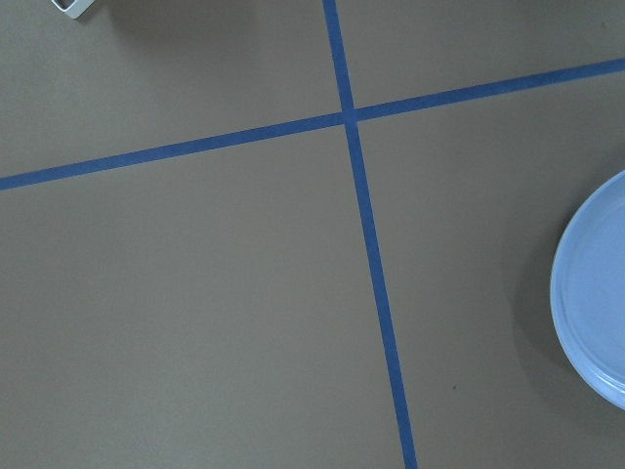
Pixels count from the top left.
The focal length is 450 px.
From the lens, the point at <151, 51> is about 36.5 cm away.
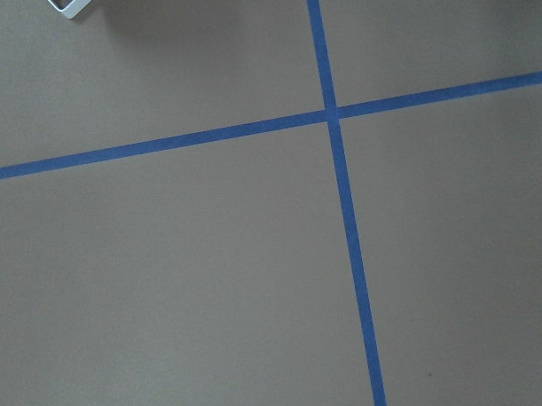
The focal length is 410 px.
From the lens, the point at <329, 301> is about 34.7 cm away.
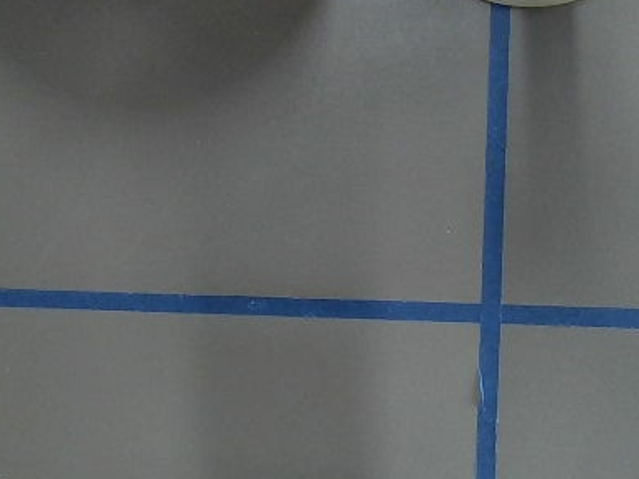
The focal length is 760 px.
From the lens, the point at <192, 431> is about 40.1 cm away.
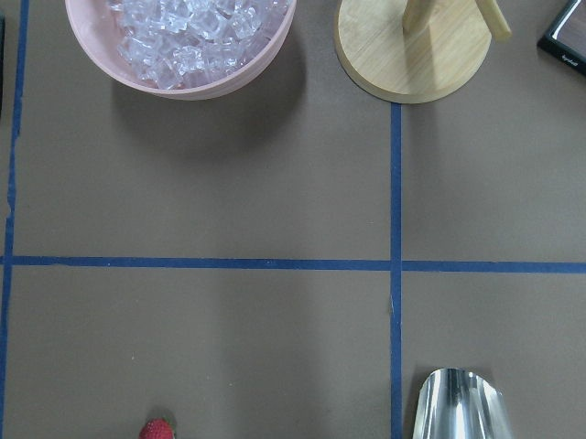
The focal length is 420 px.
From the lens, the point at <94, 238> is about 43.7 cm away.
